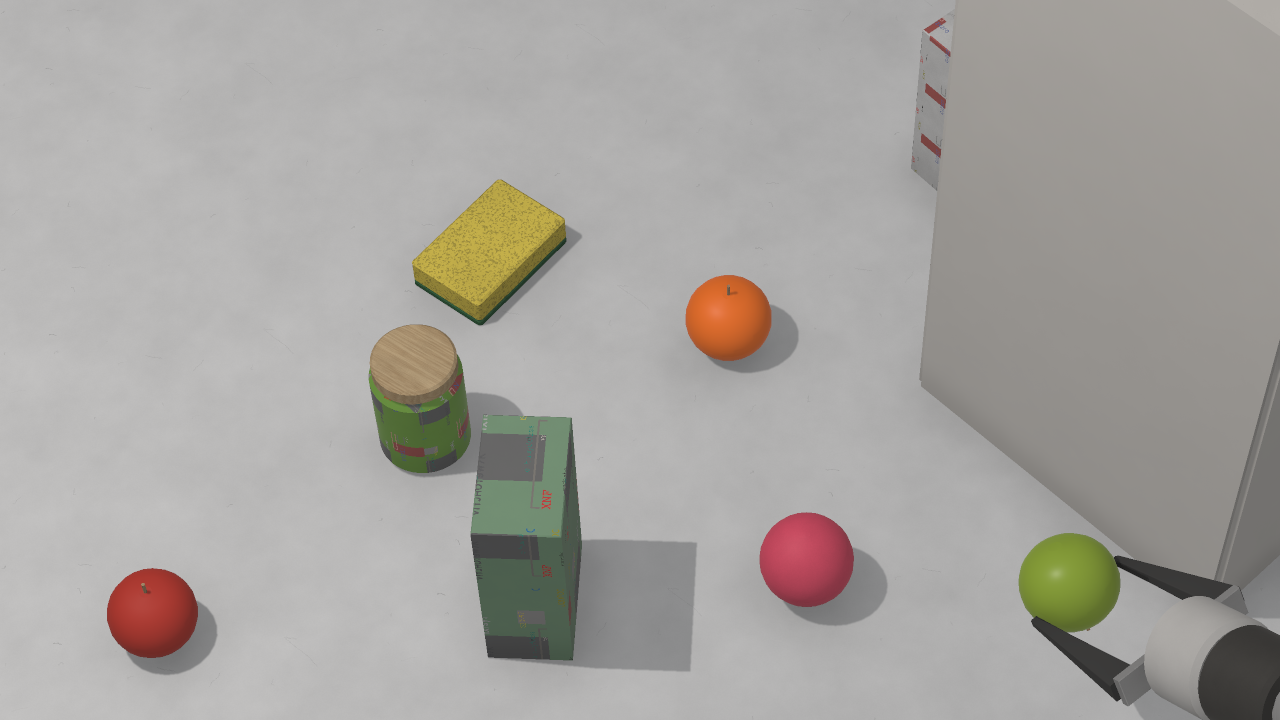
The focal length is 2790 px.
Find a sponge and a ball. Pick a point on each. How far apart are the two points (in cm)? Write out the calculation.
Sponge: pixel (489, 252), depth ≈ 214.3 cm
Ball: pixel (806, 559), depth ≈ 193.7 cm
Offset across the image ≈ 32.0 cm
Depth offset = 214.3 - 193.7 = 20.6 cm
Straight-line distance = √(offset across the image² + depth offset²) = √(32.0² + 20.6²) = 38.1 cm
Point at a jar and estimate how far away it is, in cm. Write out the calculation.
Pixel: (419, 398)
Edge pixels: (373, 406), (465, 391)
Size in the image = √((465 - 373)² + (406 - 391)²) = 93 px
True size ≈ 6.7 cm
Distance = focal length × true size / size in the image = 2790 × 6.7 / 93 = 201.0 cm
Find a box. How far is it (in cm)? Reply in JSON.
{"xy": [527, 536], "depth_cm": 183.3}
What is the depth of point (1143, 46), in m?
1.632
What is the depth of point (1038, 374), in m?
1.951
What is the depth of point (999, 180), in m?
1.840
